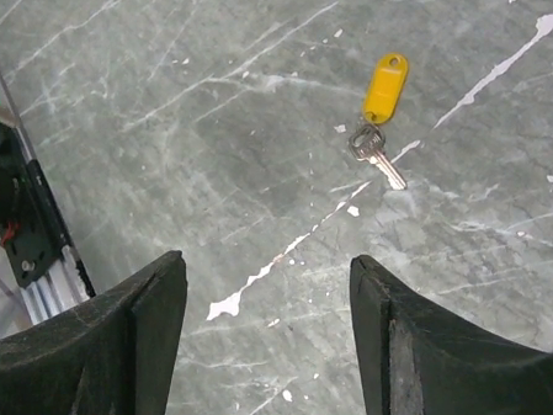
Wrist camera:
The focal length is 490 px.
can u tell if the yellow-tagged key at pixel (382, 96) is left or right of gripper
Answer in JSON. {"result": "right"}
How far is the yellow-tagged key at pixel (382, 96) beyond where the jaws currently end, along the gripper axis? In centimetres, please. Answer in JSON. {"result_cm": 18.1}
